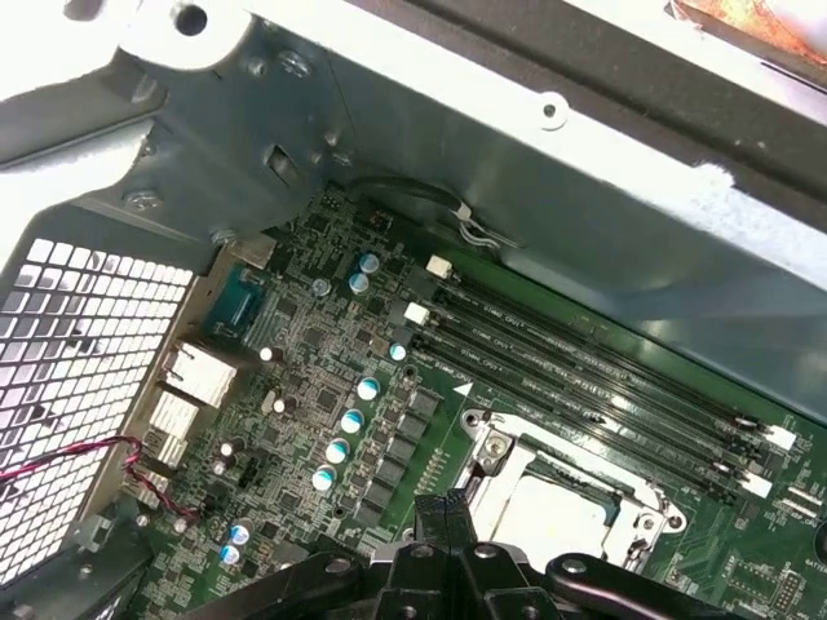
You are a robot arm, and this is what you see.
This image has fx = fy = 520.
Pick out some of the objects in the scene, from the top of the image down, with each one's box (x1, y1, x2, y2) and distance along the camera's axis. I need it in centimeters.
1. black cable: [345, 176, 463, 212]; 15.6 cm
2. green motherboard: [129, 189, 827, 620]; 21.6 cm
3. blue capacitor: [358, 252, 380, 275]; 20.8 cm
4. blue capacitor: [349, 273, 370, 294]; 20.7 cm
5. black memory slot: [445, 276, 743, 430]; 21.0 cm
6. black memory slot: [442, 297, 744, 455]; 21.3 cm
7. black memory slot: [414, 332, 735, 504]; 21.1 cm
8. blue capacitor: [389, 344, 407, 362]; 20.6 cm
9. blue capacitor: [357, 377, 380, 402]; 20.7 cm
10. blue capacitor: [340, 409, 364, 434]; 20.6 cm
11. blue capacitor: [326, 438, 350, 465]; 20.7 cm
12. blue capacitor: [311, 466, 336, 492]; 20.7 cm
13. blue capacitor: [229, 518, 255, 546]; 20.9 cm
14. blue capacitor: [218, 545, 240, 566]; 20.7 cm

